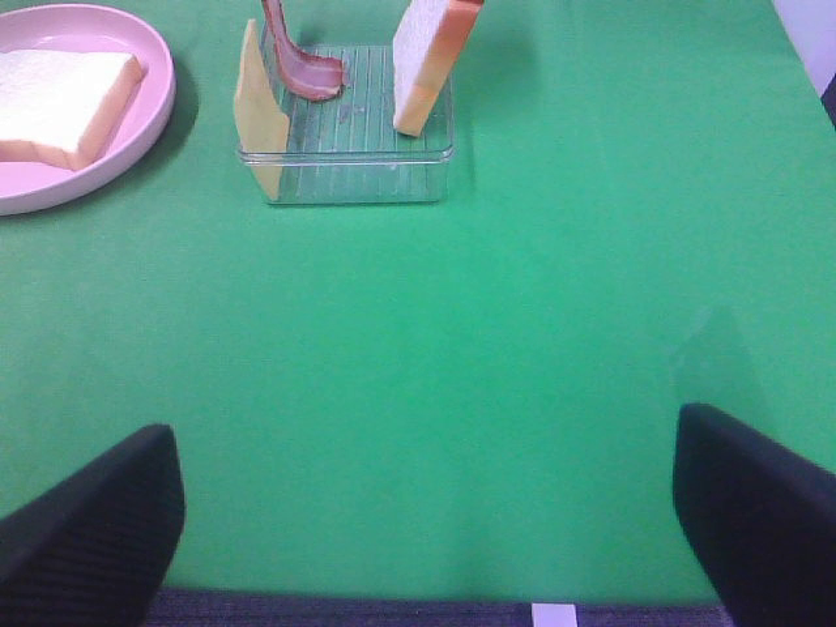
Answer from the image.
[request] How far must the fingertips go to be at the bacon strip? Answer in centimeters. Just the number.
[reply] 43.4
